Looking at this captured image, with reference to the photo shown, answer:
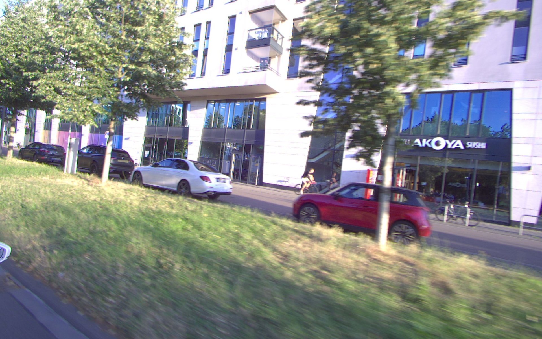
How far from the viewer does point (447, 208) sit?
13061 millimetres

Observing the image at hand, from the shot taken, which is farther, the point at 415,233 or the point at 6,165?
the point at 6,165

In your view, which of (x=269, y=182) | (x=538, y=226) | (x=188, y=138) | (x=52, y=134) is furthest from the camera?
(x=52, y=134)

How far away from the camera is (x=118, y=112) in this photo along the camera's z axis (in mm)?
10442

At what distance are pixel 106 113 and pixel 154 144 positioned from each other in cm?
2091

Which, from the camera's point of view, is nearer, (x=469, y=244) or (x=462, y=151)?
(x=469, y=244)

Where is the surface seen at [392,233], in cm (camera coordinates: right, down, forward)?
(300, 135, 695)

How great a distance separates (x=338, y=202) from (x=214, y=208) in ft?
11.6

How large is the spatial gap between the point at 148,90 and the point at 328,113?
26.4 ft

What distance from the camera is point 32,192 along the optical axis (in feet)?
24.9

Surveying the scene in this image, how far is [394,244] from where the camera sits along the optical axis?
270 inches

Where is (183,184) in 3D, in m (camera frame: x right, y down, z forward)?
(-3.40, 0.27, 10.70)

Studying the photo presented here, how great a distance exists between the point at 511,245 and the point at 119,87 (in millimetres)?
14790

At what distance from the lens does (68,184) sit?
992 centimetres

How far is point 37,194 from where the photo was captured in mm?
7378

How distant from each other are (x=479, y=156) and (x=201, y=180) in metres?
14.9

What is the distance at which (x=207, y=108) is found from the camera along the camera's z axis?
87.0 feet

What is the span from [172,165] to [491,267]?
10399mm

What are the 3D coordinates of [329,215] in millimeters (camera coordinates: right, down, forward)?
(1603, 1050, 7822)

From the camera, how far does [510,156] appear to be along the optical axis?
47.7 feet

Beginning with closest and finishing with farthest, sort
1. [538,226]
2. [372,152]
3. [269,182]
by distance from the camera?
[372,152] < [538,226] < [269,182]

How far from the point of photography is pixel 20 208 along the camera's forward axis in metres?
5.59
